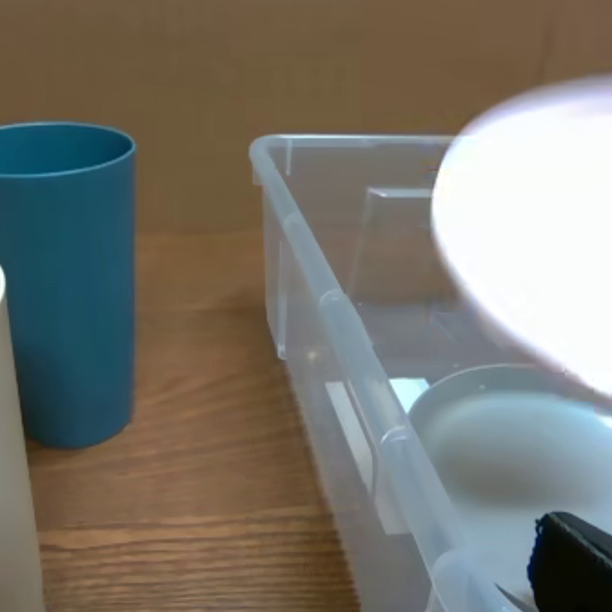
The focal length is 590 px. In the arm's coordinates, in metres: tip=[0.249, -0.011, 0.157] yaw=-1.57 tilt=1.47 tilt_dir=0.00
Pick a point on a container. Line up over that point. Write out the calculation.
Container: at (344, 204)
Going straight down, the gripper lands: below the image
Offset right in the image ≈ 0.076 m
Offset up in the image ≈ 0.358 m
Image right, in the arm's axes = (cos(yaw), sin(yaw)) = (cos(-1.57), sin(-1.57)) = (0.001, -1.000)
Image up, in the arm's axes = (-sin(yaw), cos(yaw)) = (1.000, 0.001)
Move = offset right × image right + offset up × image up = 0.076 × (0.001, -1.000) + 0.358 × (1.000, 0.001) = (0.358, -0.076) m
Goal = tip + move = (0.249, -0.011) + (0.358, -0.076) = (0.607, -0.087) m
Distance to move = √(0.358² + (-0.076)²) = 0.366 m
Lined up to begin with (within 0.02 m)? 0.366 ≥ 0.02, so no
